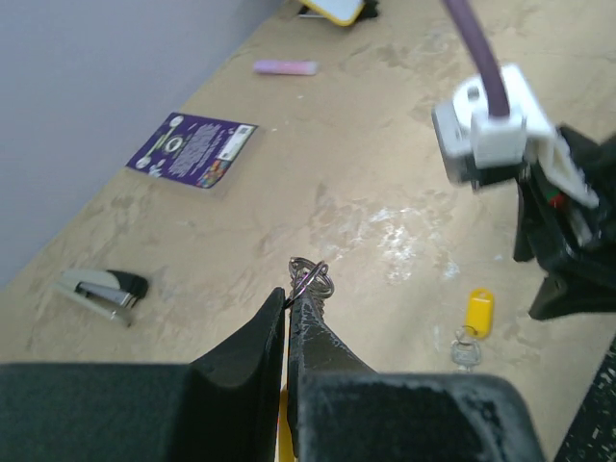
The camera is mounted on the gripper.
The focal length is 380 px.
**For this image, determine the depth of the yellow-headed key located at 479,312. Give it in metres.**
It's roughly 0.350 m from the lens.

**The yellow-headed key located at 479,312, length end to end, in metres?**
Somewhere around 0.049 m.

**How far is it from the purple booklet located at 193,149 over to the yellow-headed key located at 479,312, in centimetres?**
Close to 45.7 cm.

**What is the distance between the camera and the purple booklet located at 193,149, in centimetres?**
57.7 cm from the camera.

